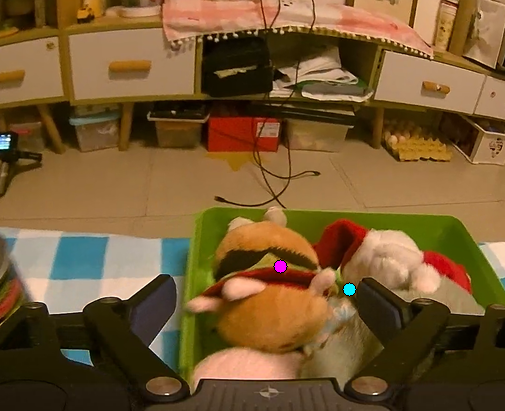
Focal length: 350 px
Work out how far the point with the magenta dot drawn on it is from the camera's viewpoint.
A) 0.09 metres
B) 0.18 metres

B

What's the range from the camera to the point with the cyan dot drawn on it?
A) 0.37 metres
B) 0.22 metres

B

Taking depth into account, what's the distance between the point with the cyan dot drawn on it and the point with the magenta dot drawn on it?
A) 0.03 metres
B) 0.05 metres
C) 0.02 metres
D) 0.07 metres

D

